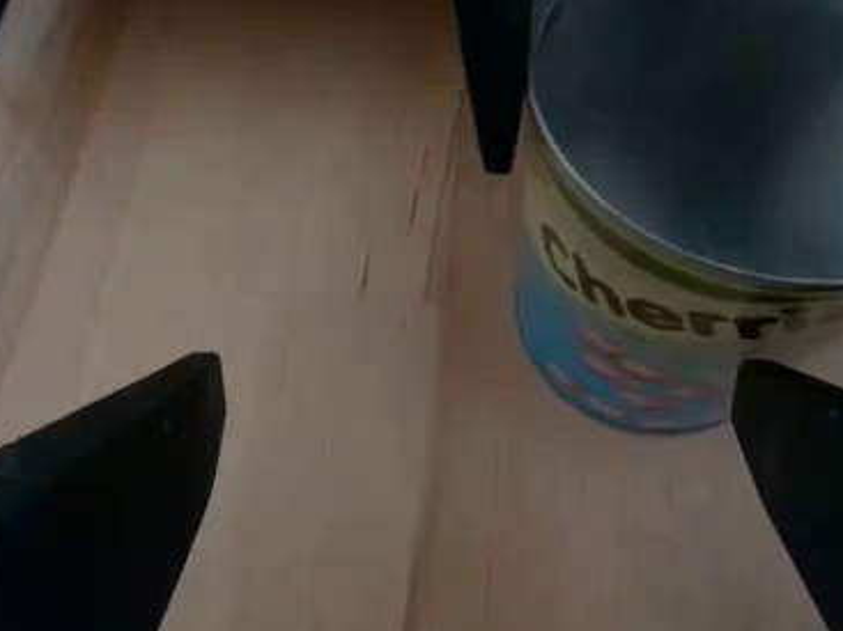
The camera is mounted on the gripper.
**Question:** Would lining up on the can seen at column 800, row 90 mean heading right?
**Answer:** Yep

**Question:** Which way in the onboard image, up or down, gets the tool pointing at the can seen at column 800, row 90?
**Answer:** Up

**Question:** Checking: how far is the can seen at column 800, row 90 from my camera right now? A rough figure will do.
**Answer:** 10cm

